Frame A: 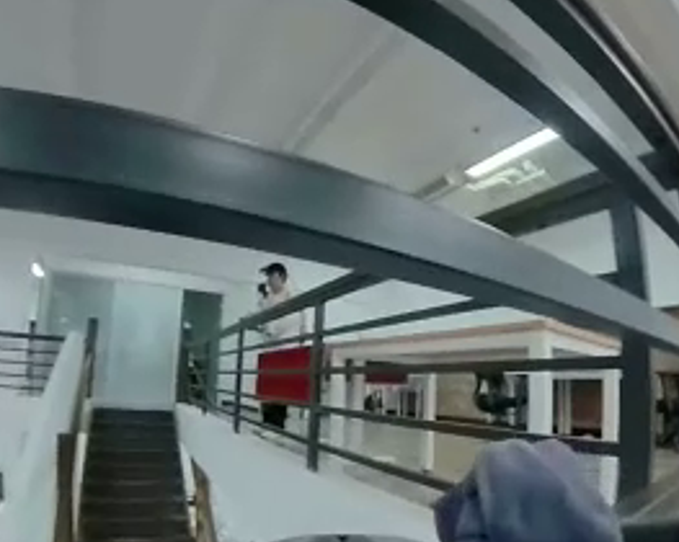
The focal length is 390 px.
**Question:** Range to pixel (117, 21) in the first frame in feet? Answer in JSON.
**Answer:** {"answer_ft": 11.5}

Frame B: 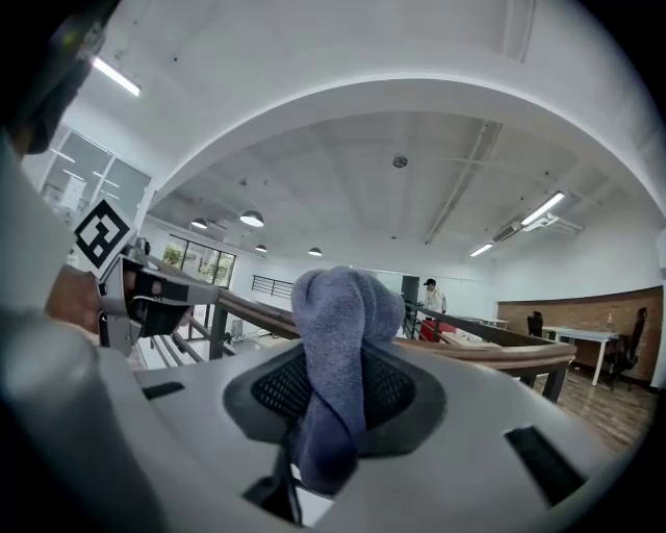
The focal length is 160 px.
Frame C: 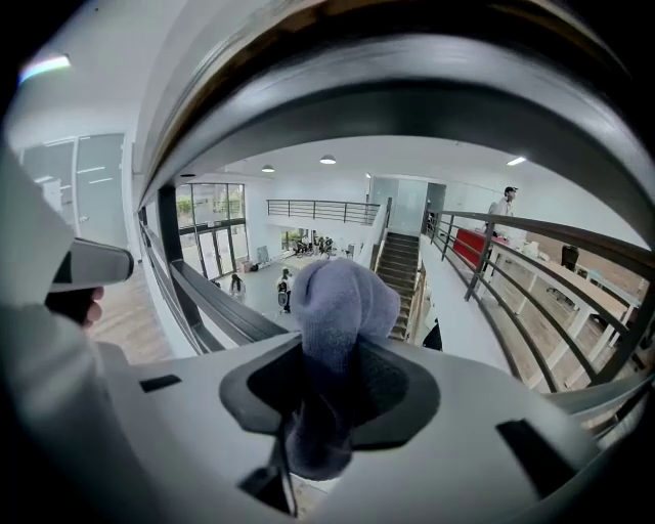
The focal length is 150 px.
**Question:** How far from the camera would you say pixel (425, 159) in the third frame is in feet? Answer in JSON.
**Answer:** {"answer_ft": 15.3}

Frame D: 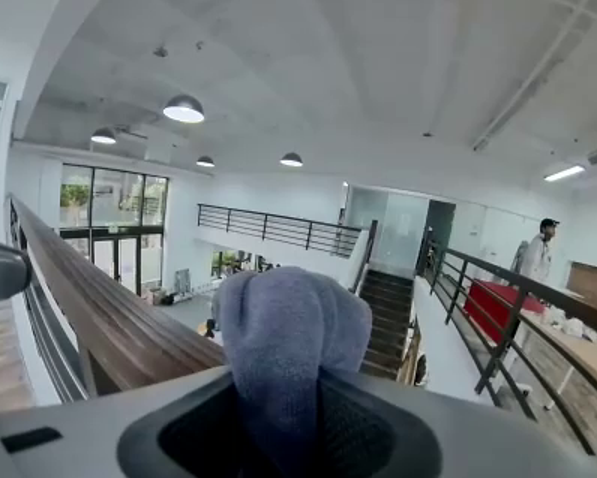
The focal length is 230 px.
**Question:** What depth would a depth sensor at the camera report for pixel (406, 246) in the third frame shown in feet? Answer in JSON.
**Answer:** {"answer_ft": 17.8}

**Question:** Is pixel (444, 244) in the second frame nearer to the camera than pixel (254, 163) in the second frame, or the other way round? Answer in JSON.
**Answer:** {"answer": "pixel (254, 163) in the second frame"}

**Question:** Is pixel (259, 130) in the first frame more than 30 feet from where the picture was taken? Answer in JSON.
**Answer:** {"answer": false}

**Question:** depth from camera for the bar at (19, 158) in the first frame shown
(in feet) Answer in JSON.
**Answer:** {"answer_ft": 0.7}

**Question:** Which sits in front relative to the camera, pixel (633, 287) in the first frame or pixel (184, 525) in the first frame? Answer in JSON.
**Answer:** {"answer": "pixel (633, 287) in the first frame"}

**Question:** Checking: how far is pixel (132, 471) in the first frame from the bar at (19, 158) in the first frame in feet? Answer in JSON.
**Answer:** {"answer_ft": 17.7}

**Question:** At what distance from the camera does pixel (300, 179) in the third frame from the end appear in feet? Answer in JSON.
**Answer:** {"answer_ft": 13.5}

